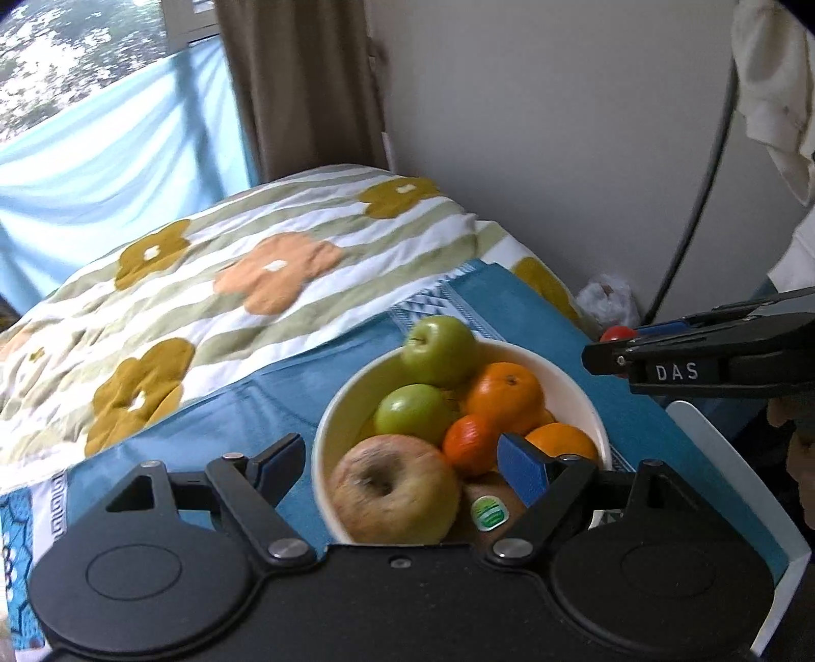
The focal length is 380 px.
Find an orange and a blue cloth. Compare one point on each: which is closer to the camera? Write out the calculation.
Orange: at (505, 391), depth ≈ 24.1 cm
Blue cloth: at (151, 150), depth ≈ 101.9 cm
Compare the depths: 24.1 < 101.9
Closer to the camera: orange
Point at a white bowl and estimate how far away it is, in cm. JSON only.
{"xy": [346, 419], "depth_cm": 27.0}
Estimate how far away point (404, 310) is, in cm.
37.7
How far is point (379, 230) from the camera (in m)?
0.846
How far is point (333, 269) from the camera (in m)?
0.769
